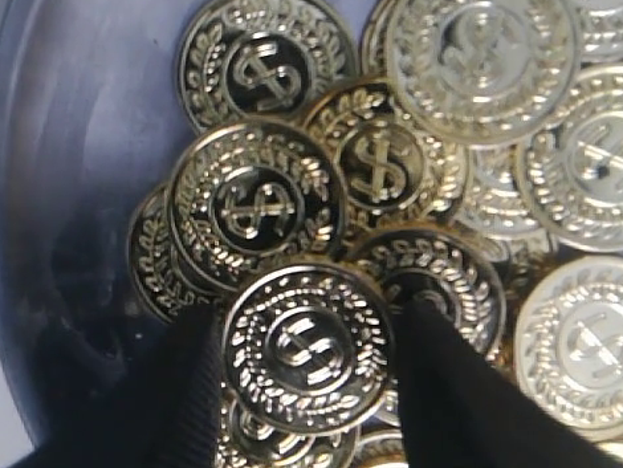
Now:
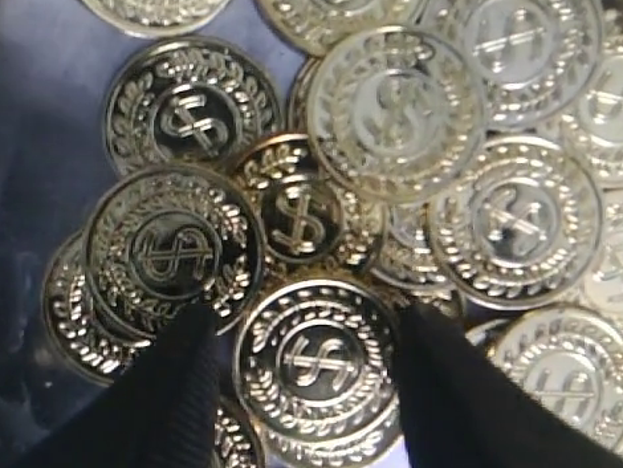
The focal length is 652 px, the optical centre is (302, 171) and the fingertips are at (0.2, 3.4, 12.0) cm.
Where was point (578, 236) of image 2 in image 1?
out of view
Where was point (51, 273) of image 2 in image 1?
[134, 229]
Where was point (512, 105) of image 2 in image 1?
[606, 33]
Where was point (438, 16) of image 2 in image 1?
out of view
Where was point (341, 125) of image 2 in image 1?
[422, 65]
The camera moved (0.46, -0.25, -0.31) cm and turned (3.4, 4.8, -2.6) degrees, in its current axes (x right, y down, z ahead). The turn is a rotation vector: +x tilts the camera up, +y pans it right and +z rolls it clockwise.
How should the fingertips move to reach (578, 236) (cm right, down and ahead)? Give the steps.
Match in image 1: out of view, so can't triangulate
Depth by eye ≈ 12.7 cm
Right of the camera = (x - centre x) · depth / focal length = (578 - 302) · 12.7 / 652 = 5.4 cm
Down from the camera = (y - centre y) · depth / focal length = (236 - 171) · 12.7 / 652 = 1.3 cm
Offset = (right, down, depth) - fingertips = (5.4, 1.3, 12.7) - (0.2, 3.4, 12.0) = (5.2, -2.1, 0.7) cm
Is that point where the fingertips would close? no
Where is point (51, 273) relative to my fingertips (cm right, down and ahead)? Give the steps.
Match in image 1: (134, 229)
Lens distortion: small
Without the rotation = (134, 229) rotated by (-3.4, -4.8, 2.6) degrees = (69, 261)
Shift in x = 69 - 51 = 18 px
Pixels from centre = 69 - 302 = -233 px
Depth = (focal length · move right - pixels from centre · move ahead) / shift = (652 · 0.46 - (-233) · (-0.31)) / 18 = (299.92 - 72.23) / 18 = 227.69 / 18 = 12.6 cm
Right of the camera = (x - centre x) · depth / focal length = (51 - 302) · 12.6 / 652 = -4.9 cm
Down from the camera = (y - centre y) · depth / focal length = (273 - 171) · 12.6 / 652 = 2.0 cm
Offset = (right, down, depth) - fingertips = (-4.9, 2.0, 12.6) - (0.2, 3.4, 12.0) = (-5.1, -1.4, 0.6) cm
Is that point where the fingertips would close? no
